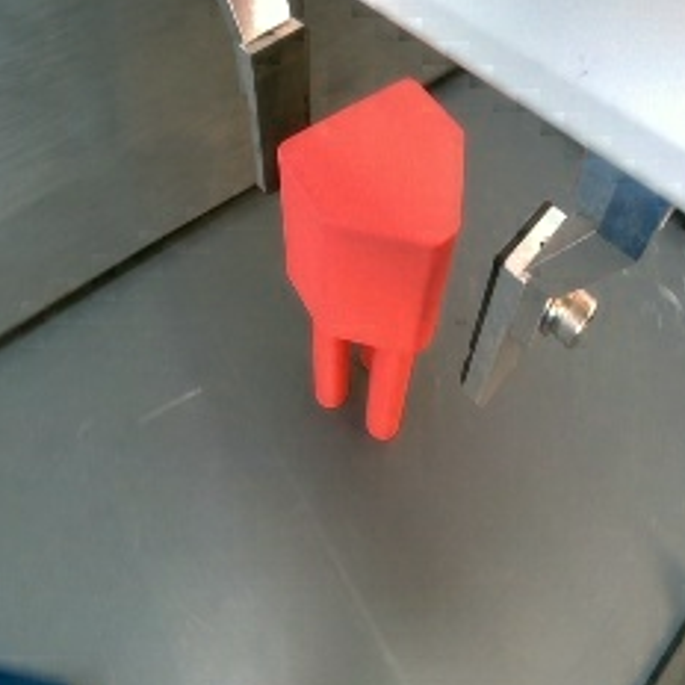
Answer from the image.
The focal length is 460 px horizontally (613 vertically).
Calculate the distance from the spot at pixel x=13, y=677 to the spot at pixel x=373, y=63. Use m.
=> Around 0.282m.
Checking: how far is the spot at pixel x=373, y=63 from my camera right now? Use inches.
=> Somewhere near 11.4in.
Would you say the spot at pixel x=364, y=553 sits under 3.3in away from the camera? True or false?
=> false
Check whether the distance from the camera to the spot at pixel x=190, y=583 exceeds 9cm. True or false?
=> true
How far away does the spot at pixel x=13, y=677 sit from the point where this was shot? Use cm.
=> The camera is 13.3cm from the spot at pixel x=13, y=677.
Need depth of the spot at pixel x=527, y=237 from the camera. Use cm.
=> Its depth is about 11.0cm.
